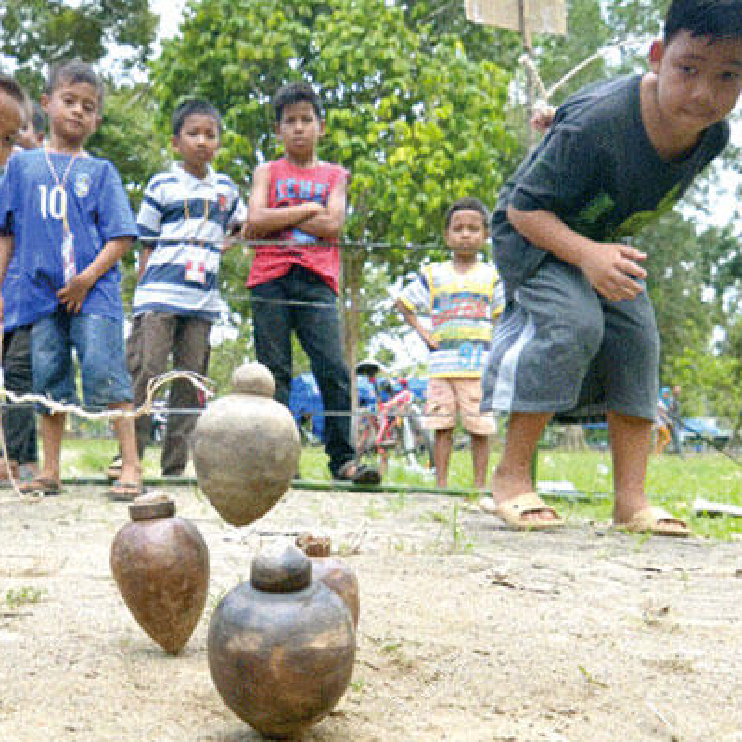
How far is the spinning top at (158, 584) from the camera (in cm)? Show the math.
Endpoints: (165, 494), (165, 652)
Actual size ≈ 28.8 cm
Size in pixels = 652 - 494 = 158 px
Focal length ≈ 890 px
Depth = focal length · actual size / size in pixels = 890 · 28.8 / 158 = 162.2 cm
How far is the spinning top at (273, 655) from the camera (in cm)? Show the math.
Endpoints: (281, 548), (281, 740)
Actual size ≈ 26.6 cm
Size in pixels = 740 - 548 = 192 px
Depth = focal length · actual size / size in pixels = 890 · 26.6 / 192 = 123.3 cm
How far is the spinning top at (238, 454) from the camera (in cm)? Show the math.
Endpoints: (245, 363), (245, 526)
Actual size ≈ 24.4 cm
Size in pixels = 526 - 363 = 163 px
Depth = focal length · actual size / size in pixels = 890 · 24.4 / 163 = 133.2 cm
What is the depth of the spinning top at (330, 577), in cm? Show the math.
Endpoints: (297, 534), (359, 620)
Actual size ≈ 18.4 cm
Size in pixels = √((359 - 297)² + (620 - 534)²) = 106 px
Depth = focal length · actual size / size in pixels = 890 · 18.4 / 106 = 154.5 cm
